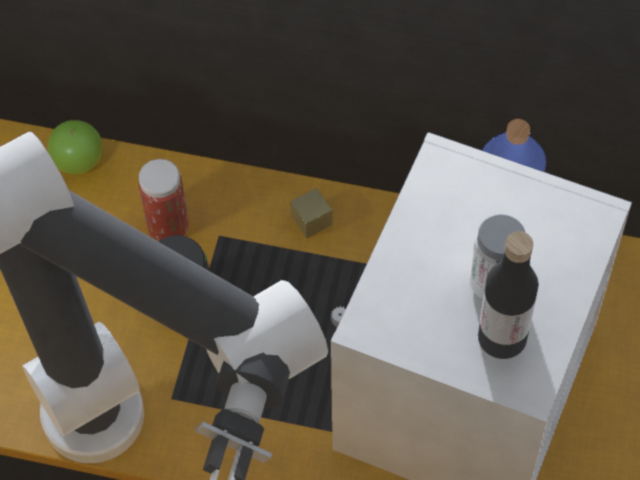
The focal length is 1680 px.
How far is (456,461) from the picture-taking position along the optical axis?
7.189ft

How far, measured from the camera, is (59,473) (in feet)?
10.22

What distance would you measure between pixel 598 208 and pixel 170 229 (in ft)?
2.18

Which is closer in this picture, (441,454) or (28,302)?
(28,302)

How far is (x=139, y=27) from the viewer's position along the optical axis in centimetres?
279.9

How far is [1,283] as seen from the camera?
2.47 metres

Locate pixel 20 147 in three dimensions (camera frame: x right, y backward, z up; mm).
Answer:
(-342, -1926, 106)

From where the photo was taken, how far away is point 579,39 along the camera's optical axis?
2.56 meters

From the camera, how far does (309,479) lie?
2314 millimetres

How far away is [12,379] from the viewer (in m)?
2.39

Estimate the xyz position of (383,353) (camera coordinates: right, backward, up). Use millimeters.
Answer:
(76, -2027, -137)

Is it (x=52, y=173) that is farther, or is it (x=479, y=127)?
(x=479, y=127)

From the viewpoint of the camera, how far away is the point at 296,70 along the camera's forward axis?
2805 mm

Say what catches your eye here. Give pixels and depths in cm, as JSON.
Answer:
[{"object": "jar", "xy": [163, 199], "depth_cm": 239.0}, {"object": "block", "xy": [311, 213], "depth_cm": 246.9}]

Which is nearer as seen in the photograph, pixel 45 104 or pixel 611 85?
pixel 611 85

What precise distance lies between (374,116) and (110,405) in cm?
85.1

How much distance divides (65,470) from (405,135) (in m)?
0.89

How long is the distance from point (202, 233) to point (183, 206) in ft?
0.26
